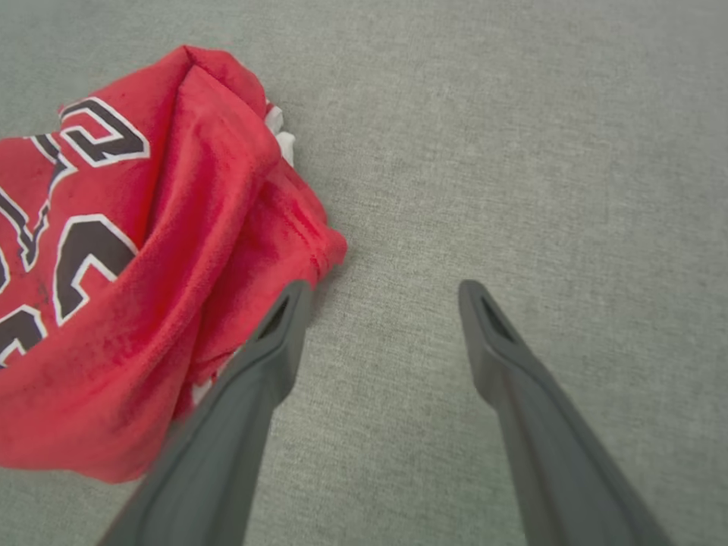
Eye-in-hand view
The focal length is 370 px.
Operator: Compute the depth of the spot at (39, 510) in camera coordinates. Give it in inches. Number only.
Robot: 6.5
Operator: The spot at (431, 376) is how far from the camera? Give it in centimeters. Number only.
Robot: 15.9
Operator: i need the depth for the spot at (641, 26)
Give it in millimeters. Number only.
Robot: 229
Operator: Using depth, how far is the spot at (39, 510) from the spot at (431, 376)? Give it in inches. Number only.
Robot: 7.4
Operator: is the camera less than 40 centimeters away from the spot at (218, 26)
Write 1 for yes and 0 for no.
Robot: 1
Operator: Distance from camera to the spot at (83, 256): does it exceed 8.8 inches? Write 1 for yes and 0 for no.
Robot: 0
